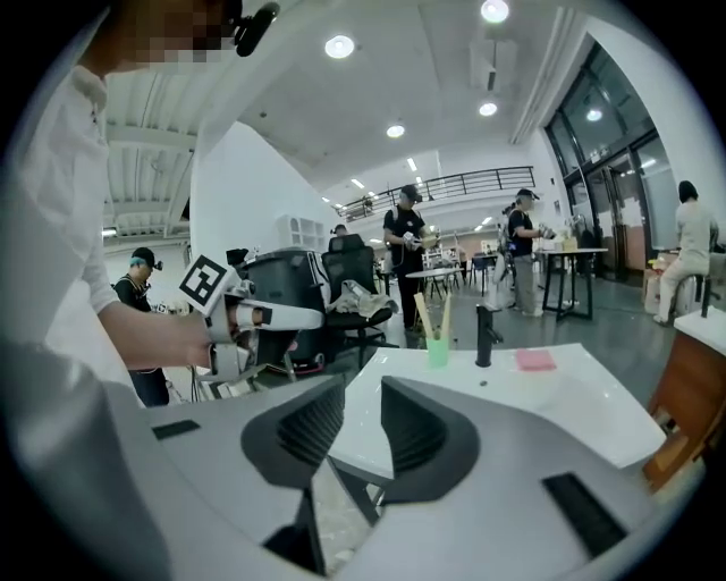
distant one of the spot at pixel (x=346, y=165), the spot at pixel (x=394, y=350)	spot at pixel (x=346, y=165)
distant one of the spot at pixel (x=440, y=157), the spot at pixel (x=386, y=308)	spot at pixel (x=440, y=157)
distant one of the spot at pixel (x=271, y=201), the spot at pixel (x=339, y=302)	spot at pixel (x=271, y=201)
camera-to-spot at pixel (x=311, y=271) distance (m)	1.44
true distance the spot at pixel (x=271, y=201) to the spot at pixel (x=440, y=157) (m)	5.82
